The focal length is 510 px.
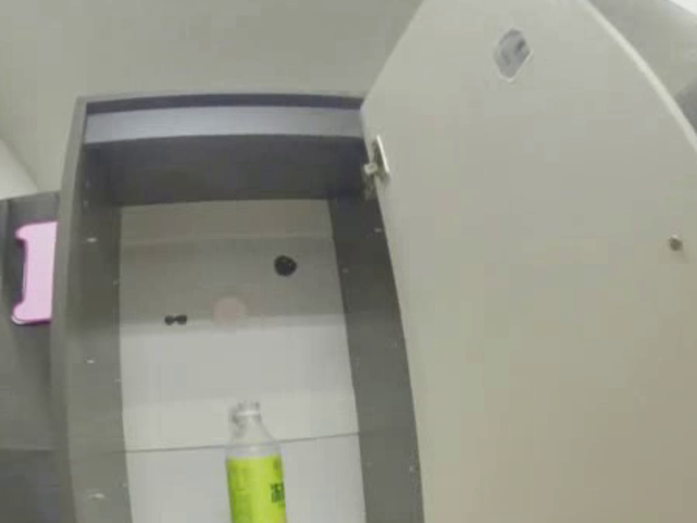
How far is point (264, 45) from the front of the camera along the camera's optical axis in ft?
7.777

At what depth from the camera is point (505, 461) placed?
352 mm

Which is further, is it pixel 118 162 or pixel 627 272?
pixel 118 162

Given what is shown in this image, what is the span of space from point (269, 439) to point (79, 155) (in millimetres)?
443

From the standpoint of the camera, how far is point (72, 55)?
2.101 meters

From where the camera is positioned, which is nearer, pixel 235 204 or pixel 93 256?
pixel 93 256

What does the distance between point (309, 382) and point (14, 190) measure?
9.477 feet

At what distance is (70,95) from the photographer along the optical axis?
7.819 ft

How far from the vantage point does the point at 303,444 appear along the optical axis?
2.327ft

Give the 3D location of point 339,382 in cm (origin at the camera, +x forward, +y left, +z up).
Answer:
(76.9, 1.2, -21.8)

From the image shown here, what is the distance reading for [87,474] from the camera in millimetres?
409

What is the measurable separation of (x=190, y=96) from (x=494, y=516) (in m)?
0.643

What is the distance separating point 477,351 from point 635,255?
0.186m

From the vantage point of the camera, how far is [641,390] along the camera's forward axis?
24.1 centimetres

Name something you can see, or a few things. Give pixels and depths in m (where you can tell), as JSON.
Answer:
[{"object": "cabinet door", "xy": [586, 320], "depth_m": 0.294}, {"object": "grey cabinet", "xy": [90, 382], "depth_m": 0.489}, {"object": "clear bottle", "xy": [256, 491]}]

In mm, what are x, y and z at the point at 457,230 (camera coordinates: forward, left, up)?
(445, -99, 34)

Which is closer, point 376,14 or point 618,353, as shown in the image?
point 618,353

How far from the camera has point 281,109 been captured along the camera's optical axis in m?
0.649
